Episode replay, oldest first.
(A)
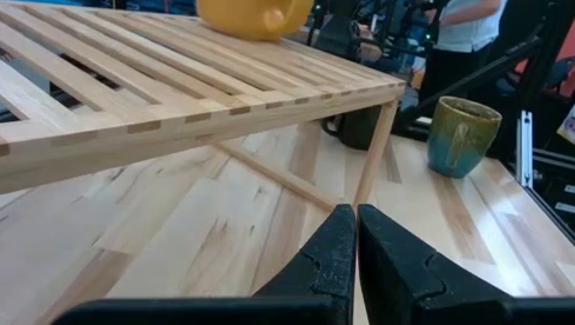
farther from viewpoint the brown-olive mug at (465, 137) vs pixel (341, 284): the brown-olive mug at (465, 137)
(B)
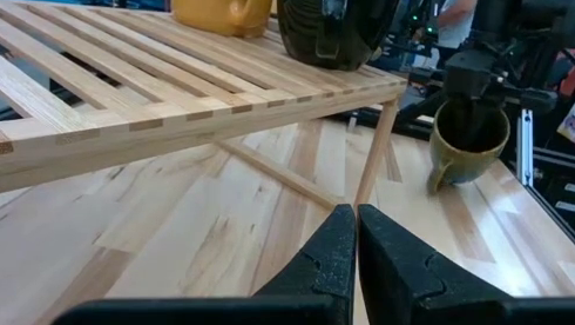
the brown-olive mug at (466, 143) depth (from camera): 20.1 inches
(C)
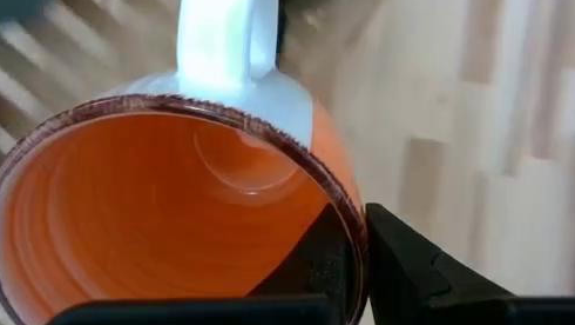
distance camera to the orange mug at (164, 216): 5.6 inches
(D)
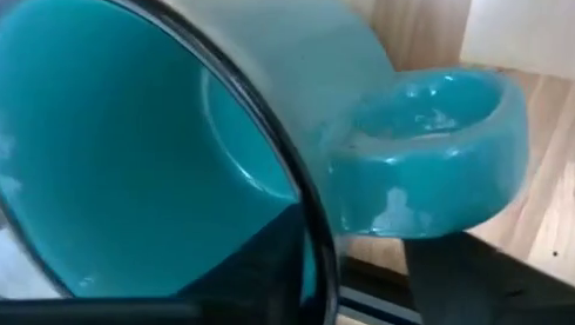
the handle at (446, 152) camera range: 2.9 inches
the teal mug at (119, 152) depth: 5.9 inches
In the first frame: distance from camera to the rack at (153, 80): 8.7 inches
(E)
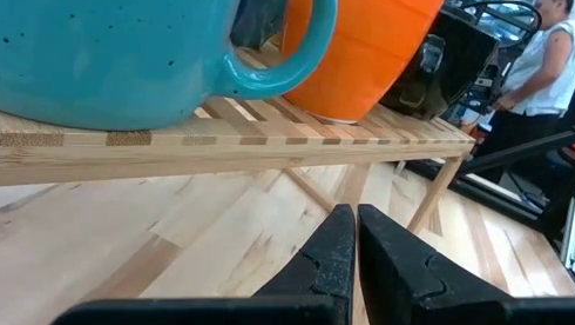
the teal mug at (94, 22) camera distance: 4.2 inches
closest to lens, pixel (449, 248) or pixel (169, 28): pixel (169, 28)
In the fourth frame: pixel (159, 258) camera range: 5.9 inches
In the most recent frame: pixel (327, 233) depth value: 3.3 inches
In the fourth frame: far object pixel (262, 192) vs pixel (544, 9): pixel (262, 192)
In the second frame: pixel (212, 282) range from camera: 12.7 inches
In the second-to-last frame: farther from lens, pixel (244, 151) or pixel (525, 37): pixel (244, 151)
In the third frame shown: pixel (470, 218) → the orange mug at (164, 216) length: 14.8 inches
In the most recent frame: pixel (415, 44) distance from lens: 8.7 inches
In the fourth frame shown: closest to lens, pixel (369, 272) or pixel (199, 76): pixel (199, 76)
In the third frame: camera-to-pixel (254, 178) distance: 6.2 inches
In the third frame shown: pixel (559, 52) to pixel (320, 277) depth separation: 13.8 inches
